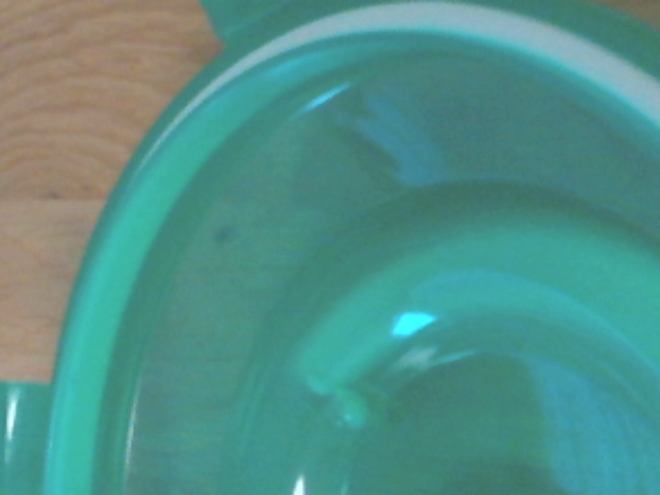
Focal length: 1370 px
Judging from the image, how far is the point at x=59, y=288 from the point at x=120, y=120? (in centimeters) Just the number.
3.8
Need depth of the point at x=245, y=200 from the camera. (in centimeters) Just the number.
20.2
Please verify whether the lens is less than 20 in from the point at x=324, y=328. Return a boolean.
True
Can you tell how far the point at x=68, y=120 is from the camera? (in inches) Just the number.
10.4
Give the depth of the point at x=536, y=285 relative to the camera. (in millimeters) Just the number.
168
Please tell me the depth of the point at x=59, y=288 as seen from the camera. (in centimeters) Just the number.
26.7
